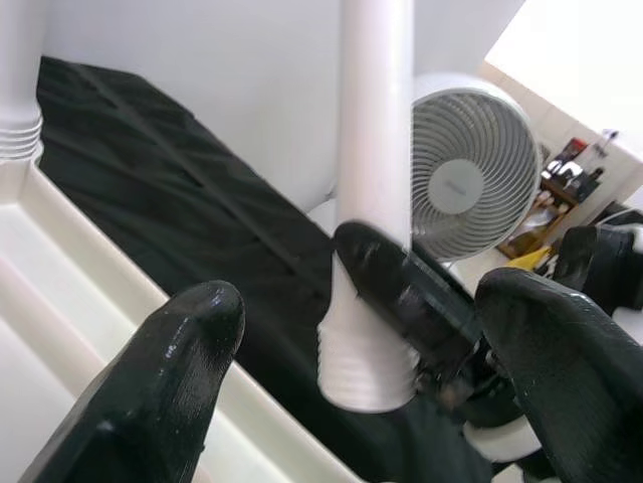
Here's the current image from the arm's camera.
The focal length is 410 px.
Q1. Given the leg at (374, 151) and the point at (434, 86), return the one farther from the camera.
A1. point at (434, 86)

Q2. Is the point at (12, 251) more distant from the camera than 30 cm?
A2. no

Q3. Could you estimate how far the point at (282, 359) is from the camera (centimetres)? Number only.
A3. 28.5

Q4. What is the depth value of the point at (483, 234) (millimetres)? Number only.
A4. 604

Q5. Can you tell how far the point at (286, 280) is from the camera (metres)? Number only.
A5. 0.362

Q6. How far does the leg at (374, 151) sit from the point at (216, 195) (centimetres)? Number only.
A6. 23.8

